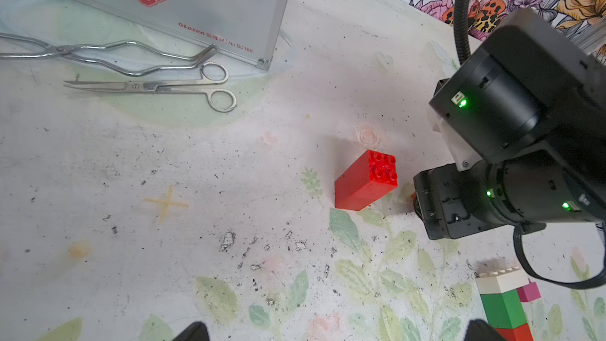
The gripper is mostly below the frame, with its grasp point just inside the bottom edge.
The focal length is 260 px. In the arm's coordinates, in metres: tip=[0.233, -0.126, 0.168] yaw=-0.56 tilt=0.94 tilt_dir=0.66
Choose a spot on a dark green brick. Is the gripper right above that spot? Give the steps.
Dark green brick: pixel (504, 312)
Going straight down, the gripper lands at: (262, 318)
Gap right in the picture ≈ 0.290 m
Gap up in the picture ≈ 0.001 m
Picture right, in the arm's axes = (cos(yaw), sin(yaw)) = (cos(-0.56), sin(-0.56)) = (0.847, -0.531)
Picture up, in the arm's axes = (-sin(yaw), cos(yaw)) = (0.531, 0.847)
Move = gap right · picture right + gap up · picture up = 0.290 · (0.847, -0.531) + 0.001 · (0.531, 0.847) = (0.246, -0.153) m
Goal = tip + move = (0.233, -0.126) + (0.246, -0.153) = (0.479, -0.279) m
Distance to move = √(0.246² + (-0.153)²) = 0.290 m
Lined up (within 0.02 m)? 0.290 ≥ 0.02, so no
